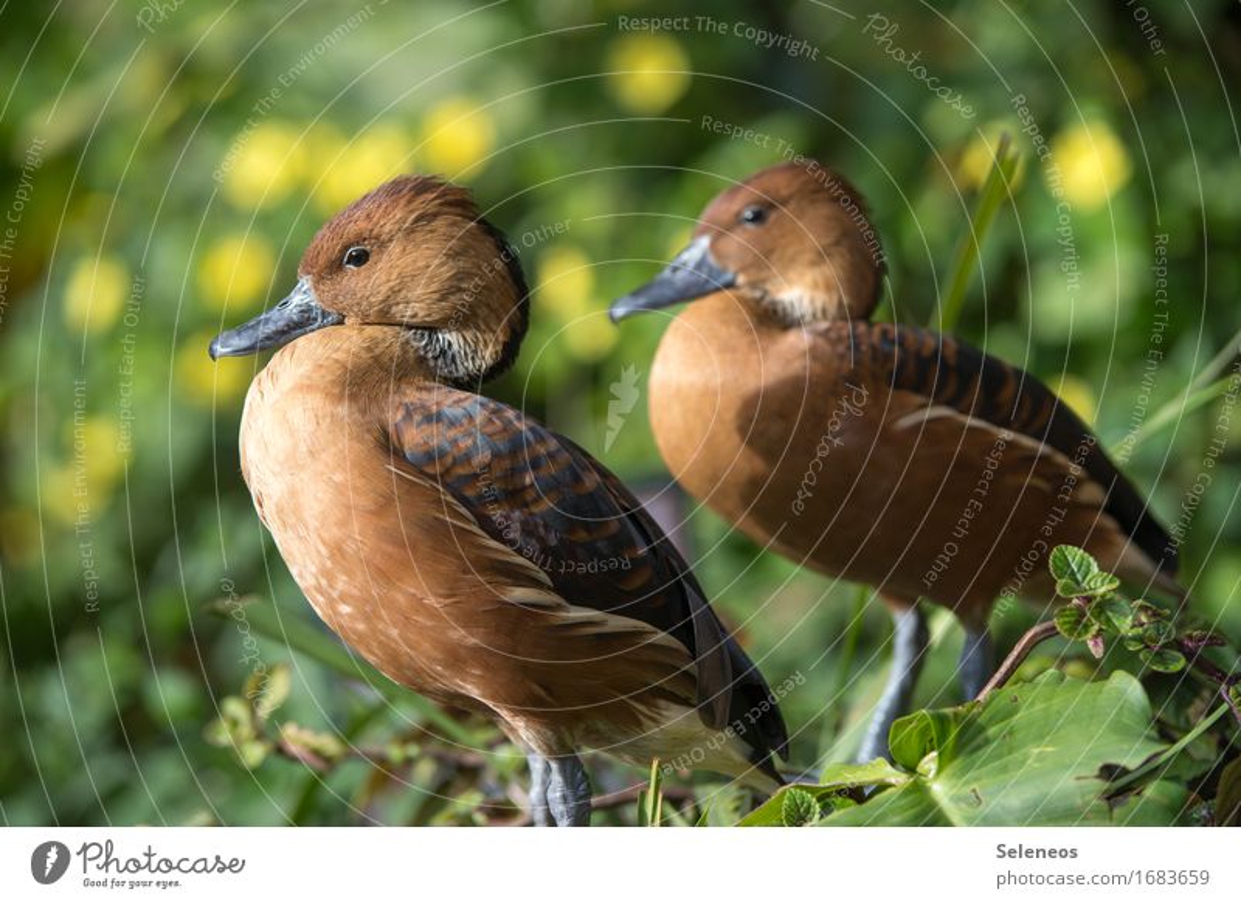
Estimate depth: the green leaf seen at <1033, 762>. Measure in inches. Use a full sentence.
The green leaf seen at <1033, 762> is at a depth of 31.0 in.
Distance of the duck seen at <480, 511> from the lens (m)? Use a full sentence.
The camera sees the duck seen at <480, 511> at a depth of 0.724 m.
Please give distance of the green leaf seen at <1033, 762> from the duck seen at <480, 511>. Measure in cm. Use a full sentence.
The real-world distance between the green leaf seen at <1033, 762> and the duck seen at <480, 511> is approximately 22.8 cm.
